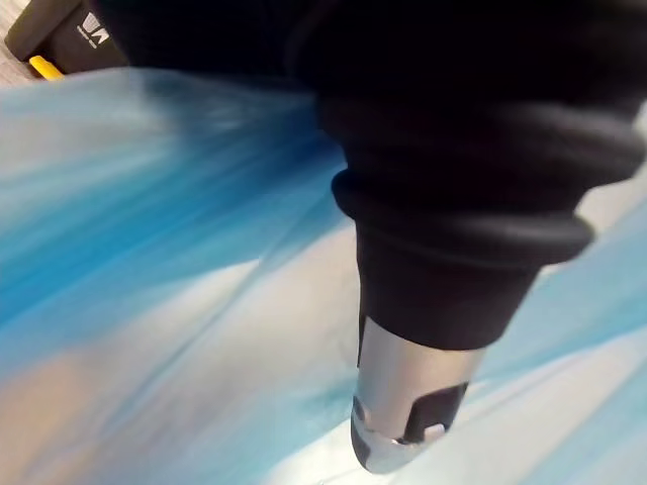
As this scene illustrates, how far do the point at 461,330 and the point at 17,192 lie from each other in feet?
0.547

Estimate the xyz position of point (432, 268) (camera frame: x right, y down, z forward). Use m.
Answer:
(0.022, 0.004, 0.067)

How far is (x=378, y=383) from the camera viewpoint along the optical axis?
92 millimetres

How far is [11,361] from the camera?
9.09 inches

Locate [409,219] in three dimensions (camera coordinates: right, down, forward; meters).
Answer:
(0.016, -0.006, 0.063)

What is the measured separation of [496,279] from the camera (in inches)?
2.63

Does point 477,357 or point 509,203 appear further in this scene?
point 477,357

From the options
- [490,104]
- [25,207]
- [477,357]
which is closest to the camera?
[490,104]

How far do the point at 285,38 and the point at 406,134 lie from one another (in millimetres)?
34

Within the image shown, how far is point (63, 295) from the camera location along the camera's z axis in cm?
13.2

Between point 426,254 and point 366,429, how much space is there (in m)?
0.068

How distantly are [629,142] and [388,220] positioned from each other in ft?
0.149

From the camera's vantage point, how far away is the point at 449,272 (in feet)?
0.219

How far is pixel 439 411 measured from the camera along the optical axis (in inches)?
3.62

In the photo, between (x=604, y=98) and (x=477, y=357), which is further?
(x=477, y=357)

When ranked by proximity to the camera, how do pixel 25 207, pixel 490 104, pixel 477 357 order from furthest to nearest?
pixel 25 207 → pixel 477 357 → pixel 490 104

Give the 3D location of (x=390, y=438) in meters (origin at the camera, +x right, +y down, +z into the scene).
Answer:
(0.018, 0.059, 0.097)

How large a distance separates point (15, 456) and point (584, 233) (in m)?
0.350

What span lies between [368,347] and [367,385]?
1.4 cm

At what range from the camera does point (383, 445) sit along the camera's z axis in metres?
0.099

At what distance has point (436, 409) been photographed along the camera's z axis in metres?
0.091

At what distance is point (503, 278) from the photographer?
67 mm

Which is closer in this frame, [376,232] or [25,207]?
[376,232]
